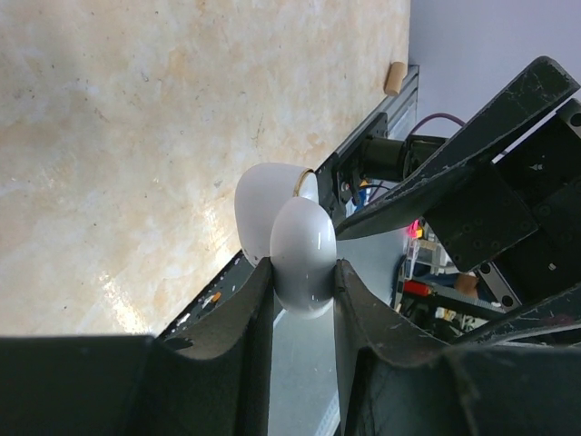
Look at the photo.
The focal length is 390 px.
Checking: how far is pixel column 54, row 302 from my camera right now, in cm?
23

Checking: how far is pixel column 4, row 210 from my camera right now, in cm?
20

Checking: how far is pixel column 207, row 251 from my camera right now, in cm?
34

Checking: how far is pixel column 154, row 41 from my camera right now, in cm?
25

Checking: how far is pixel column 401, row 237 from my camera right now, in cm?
95

